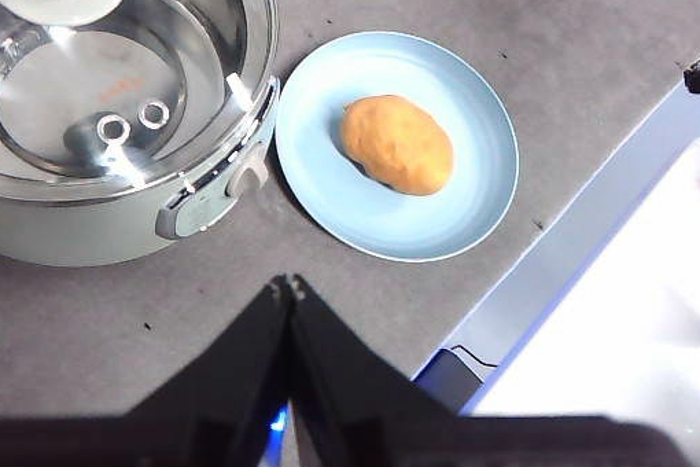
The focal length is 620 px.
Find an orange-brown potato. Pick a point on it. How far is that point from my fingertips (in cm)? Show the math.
Where the fingertips would meet: pixel (287, 295), depth: about 13.3 cm
Orange-brown potato: pixel (397, 143), depth: about 45.9 cm
Ahead = object depth - fingertip depth = 45.9 - 13.3 = 32.6 cm
Right of the fingertips: about 8.1 cm
Down from the fingertips: about -4.6 cm
Distance = sqrt(ahead^2 + right^2 + down^2) = sqrt(32.6^2 + 8.1^2 + (-4.6)^2) = 33.9 cm
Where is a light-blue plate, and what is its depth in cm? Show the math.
Position in the image: (483, 205)
Edge pixels: (276, 146), (516, 146)
Span in the image = 516 - 276 = 240 px
Real span: about 19.7 cm
Distance from the camera = focal length * real span / span in the image = 620 * 19.7 / 240 = 50.9 cm
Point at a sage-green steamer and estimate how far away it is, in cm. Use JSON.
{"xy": [43, 231], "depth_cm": 34.1}
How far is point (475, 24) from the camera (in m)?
0.580
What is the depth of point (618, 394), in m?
0.460
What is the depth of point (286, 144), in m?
0.487
